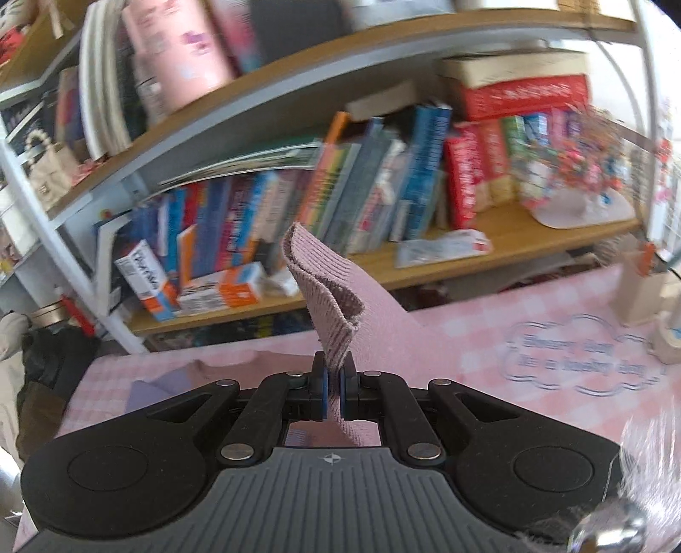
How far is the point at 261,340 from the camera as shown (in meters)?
0.454

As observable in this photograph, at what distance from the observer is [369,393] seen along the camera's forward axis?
0.306 feet

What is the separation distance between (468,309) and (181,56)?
0.435 metres

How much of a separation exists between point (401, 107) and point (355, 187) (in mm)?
134

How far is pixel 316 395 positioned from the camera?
0.296 feet

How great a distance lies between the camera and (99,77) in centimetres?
23.0

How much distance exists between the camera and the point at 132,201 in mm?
637

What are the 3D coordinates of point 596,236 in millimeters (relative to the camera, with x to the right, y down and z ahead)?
(356, -65, 311)

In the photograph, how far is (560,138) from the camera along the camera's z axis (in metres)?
0.281

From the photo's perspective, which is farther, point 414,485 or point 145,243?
point 145,243

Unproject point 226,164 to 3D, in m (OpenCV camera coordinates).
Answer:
(-0.129, -0.151, 0.363)

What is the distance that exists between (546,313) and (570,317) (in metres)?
0.031

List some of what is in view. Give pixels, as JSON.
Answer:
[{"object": "pink sleeve", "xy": [328, 294]}]

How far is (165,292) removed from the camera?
0.512 metres

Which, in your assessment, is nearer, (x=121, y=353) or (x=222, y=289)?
(x=222, y=289)

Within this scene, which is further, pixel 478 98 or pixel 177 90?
pixel 478 98

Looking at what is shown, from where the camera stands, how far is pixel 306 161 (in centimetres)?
36.3

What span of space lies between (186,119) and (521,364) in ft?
1.447
